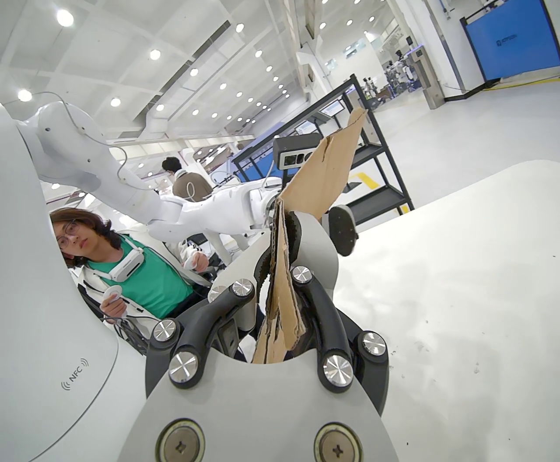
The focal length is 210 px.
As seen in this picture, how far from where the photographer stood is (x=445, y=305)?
0.933 ft

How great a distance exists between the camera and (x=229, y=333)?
3.18 inches

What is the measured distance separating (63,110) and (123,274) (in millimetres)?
650

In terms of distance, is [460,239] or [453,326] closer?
[453,326]

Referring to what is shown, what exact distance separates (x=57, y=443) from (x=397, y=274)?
52.6 centimetres

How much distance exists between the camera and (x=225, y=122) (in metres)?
5.47

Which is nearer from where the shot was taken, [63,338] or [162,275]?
[63,338]

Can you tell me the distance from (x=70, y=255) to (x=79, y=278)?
92 millimetres

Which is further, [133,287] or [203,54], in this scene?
[203,54]

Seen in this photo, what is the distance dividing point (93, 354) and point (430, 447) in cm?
40.5

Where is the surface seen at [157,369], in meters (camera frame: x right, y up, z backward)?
(-0.033, -0.043, -0.063)

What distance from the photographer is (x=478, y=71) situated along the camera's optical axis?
261.7 centimetres

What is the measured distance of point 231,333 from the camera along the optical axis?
0.08 meters

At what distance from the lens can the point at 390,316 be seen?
321 mm

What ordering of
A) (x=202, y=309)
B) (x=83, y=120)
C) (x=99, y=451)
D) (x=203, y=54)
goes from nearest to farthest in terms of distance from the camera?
(x=202, y=309) → (x=99, y=451) → (x=83, y=120) → (x=203, y=54)

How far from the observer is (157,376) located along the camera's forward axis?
62 millimetres

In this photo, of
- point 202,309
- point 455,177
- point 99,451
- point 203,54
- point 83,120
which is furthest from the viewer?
point 203,54

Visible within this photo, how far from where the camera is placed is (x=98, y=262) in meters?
0.81

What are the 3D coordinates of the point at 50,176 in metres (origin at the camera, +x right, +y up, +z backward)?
(-0.370, 0.090, -0.342)

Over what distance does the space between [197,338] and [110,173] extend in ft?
1.51

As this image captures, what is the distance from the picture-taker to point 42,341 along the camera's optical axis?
0.22m

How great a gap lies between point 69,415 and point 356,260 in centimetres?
51.6

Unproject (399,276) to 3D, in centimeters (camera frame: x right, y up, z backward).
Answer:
(24.2, -8.7, -37.2)
